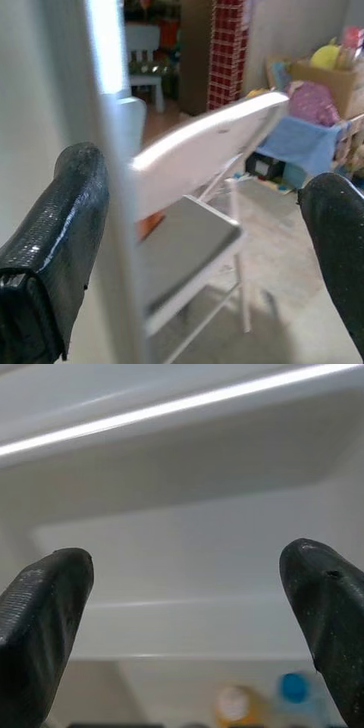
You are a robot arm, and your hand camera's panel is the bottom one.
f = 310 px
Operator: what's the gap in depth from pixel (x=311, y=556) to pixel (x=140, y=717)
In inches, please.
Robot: 16.2 inches
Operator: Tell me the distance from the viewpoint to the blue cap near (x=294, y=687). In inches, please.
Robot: 13.6 inches
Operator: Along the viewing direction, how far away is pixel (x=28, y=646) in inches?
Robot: 2.3 inches
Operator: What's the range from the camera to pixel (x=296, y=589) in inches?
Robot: 3.5 inches
